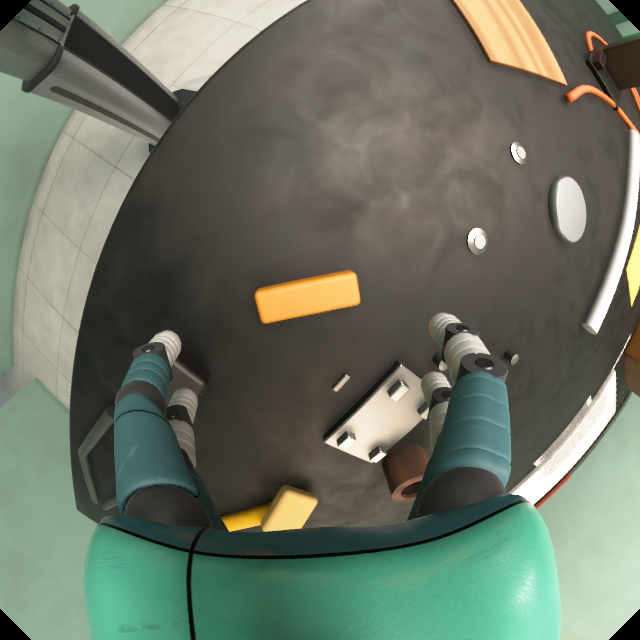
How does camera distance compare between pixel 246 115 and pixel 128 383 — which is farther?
pixel 246 115

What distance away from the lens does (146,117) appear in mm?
457

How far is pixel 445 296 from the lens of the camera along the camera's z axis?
0.858 ft

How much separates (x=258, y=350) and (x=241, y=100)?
259mm

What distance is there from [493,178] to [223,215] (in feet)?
0.966

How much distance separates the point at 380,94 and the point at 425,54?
0.316 feet

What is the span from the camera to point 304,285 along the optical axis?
22.7cm

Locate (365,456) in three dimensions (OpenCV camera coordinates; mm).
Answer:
(62, 185, 315)

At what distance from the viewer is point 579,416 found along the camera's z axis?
0.395 m

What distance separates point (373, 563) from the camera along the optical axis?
0.068 ft

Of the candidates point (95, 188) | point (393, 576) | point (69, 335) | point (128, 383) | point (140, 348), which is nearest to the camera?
point (393, 576)

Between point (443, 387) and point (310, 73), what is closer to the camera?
point (443, 387)

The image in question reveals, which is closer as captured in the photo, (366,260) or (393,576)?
(393,576)

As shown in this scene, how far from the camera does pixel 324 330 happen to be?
264mm

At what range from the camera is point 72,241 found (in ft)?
2.792

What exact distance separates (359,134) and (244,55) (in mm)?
155

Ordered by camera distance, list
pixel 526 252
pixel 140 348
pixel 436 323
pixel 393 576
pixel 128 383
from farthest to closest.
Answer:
pixel 526 252 → pixel 436 323 → pixel 140 348 → pixel 128 383 → pixel 393 576

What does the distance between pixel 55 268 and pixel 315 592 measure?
1.722 meters

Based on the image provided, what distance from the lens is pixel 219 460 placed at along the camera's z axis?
0.321 meters

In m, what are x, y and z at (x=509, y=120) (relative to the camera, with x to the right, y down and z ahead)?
(0.234, -0.246, 0.191)

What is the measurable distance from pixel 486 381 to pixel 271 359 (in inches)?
9.12

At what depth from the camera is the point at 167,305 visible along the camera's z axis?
242mm

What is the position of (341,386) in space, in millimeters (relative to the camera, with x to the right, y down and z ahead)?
(24, 74, 282)
